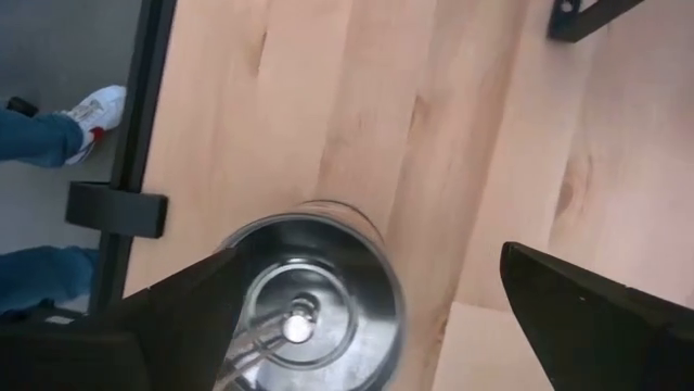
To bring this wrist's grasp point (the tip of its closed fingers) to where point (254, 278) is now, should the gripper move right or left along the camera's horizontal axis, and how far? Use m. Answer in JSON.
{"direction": "left", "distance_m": 0.042}

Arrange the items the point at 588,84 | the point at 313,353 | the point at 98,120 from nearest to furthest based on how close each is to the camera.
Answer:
the point at 313,353
the point at 588,84
the point at 98,120

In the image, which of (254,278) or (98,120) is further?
(98,120)

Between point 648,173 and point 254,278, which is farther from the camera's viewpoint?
point 648,173

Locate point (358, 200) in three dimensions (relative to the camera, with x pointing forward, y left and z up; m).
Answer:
(0.206, -0.009, -0.001)

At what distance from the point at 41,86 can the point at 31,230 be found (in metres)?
0.445

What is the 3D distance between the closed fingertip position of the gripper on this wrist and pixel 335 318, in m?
0.030

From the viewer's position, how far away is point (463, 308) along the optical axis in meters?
0.205

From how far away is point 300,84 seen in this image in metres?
0.206

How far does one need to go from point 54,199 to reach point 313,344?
1292 mm

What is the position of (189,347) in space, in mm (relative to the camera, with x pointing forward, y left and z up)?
(71, 31, -30)

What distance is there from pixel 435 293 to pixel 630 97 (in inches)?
6.18

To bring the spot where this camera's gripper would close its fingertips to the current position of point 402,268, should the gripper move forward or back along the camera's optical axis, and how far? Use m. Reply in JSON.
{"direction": "forward", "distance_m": 0.097}

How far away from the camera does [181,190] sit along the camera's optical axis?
0.693 feet

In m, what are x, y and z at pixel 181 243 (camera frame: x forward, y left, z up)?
(0.212, 0.098, -0.027)

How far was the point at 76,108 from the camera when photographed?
3.203 feet

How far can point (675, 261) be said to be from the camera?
0.198 metres

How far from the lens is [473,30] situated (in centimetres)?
20.0

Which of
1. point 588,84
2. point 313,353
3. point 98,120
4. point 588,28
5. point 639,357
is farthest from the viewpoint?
point 98,120

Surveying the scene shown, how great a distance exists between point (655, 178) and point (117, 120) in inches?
46.68

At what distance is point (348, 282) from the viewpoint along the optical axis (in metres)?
0.122

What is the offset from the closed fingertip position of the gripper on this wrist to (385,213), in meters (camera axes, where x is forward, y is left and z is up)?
(0.096, -0.015, 0.010)

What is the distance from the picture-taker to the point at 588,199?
19.9 cm

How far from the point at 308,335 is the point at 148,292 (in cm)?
6.2

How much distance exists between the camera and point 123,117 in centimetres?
21.1

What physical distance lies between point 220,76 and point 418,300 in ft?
0.579
